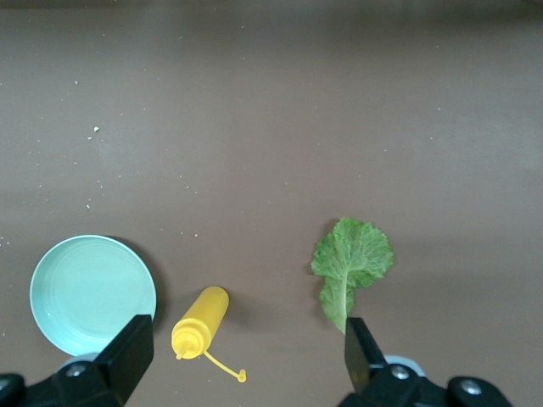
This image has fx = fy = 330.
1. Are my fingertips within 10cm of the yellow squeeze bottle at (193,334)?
no
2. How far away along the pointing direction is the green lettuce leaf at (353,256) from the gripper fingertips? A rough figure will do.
33cm
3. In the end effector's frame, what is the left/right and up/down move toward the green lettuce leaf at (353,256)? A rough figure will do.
13cm to the right; 6cm down
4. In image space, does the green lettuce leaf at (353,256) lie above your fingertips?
yes
